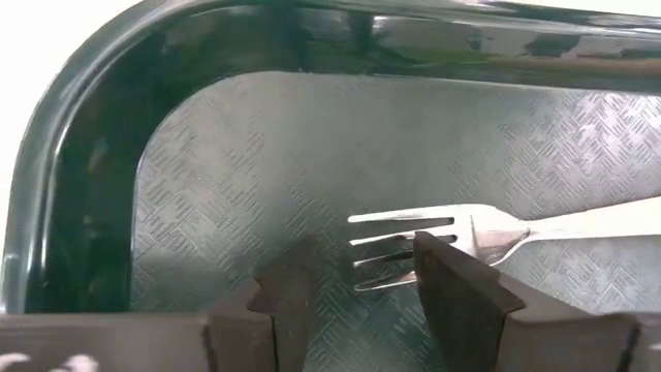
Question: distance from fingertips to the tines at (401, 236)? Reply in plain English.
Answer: From the fingertips, the distance to the tines at (401, 236) comes to 0.016 m.

